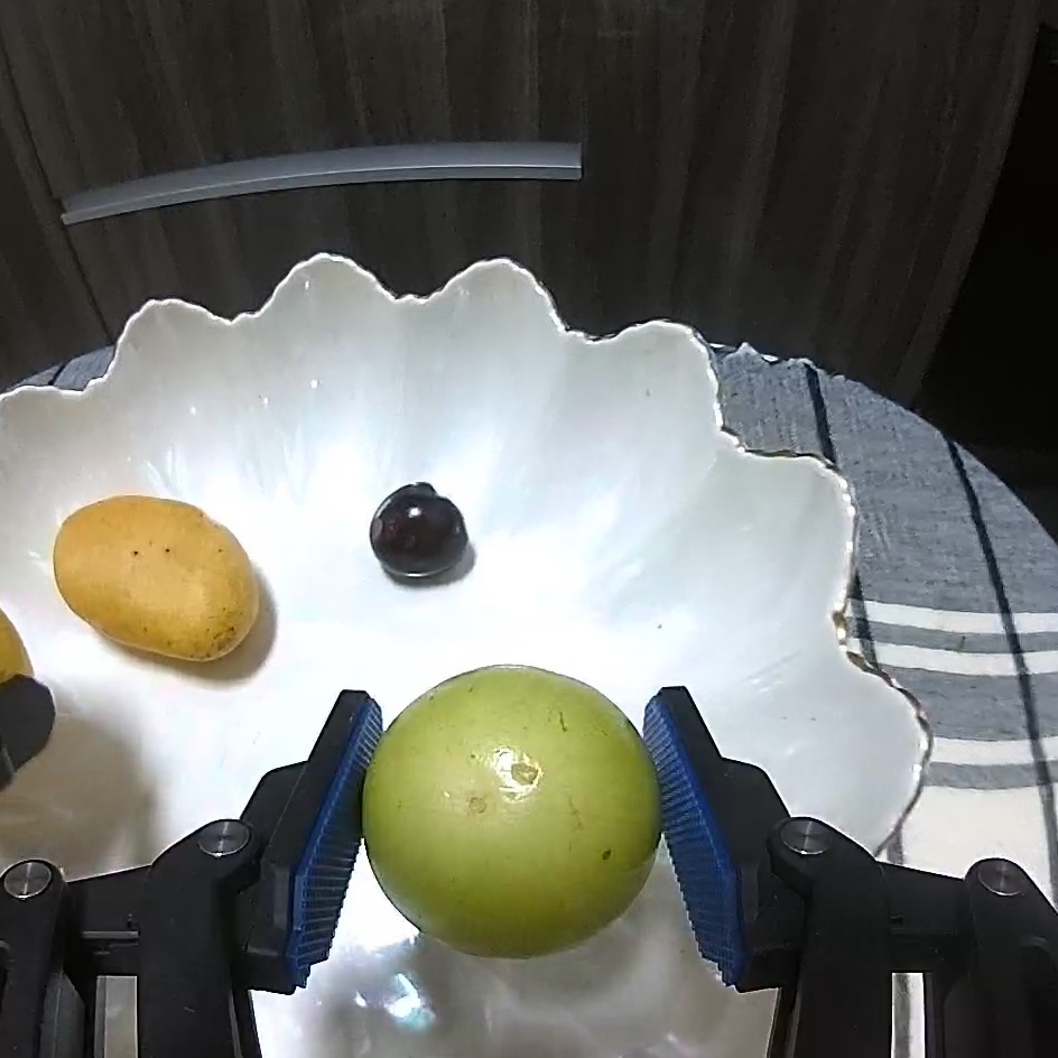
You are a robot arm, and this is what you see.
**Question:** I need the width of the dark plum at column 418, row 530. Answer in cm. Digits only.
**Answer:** 2.9

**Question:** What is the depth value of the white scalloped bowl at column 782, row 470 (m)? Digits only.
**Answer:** 0.158

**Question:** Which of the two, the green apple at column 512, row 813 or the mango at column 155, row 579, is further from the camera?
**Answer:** mango

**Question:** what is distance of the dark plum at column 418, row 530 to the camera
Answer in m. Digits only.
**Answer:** 0.201

